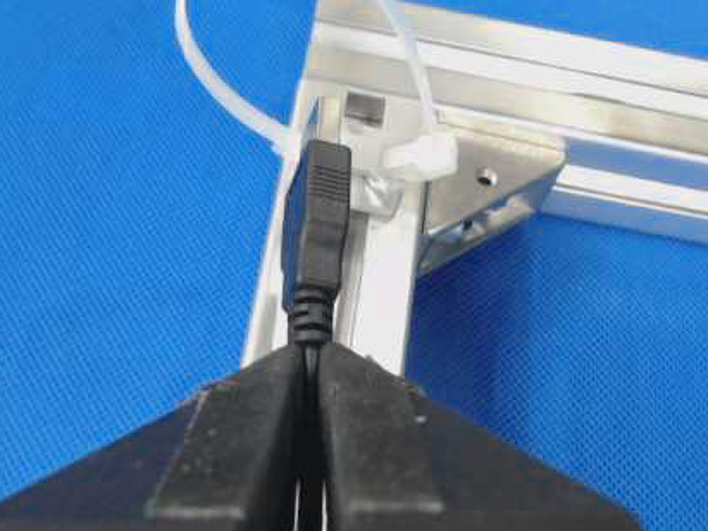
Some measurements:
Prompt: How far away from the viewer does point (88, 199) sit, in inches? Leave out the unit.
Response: 9.4

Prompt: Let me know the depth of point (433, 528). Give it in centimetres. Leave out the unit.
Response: 7.9

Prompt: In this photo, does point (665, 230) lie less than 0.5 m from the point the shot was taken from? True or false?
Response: True.

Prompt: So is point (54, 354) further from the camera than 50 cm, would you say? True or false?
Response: False.

